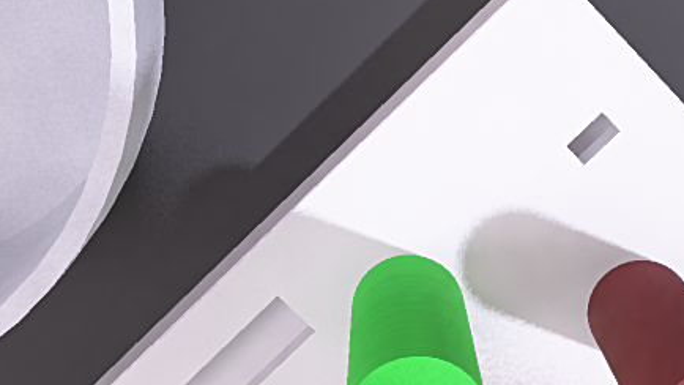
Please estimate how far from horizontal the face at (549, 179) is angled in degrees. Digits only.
0

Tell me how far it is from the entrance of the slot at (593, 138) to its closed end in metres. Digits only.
0.01

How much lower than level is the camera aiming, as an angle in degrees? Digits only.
77

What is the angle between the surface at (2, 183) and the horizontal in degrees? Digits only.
0

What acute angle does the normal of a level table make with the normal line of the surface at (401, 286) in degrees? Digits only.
90

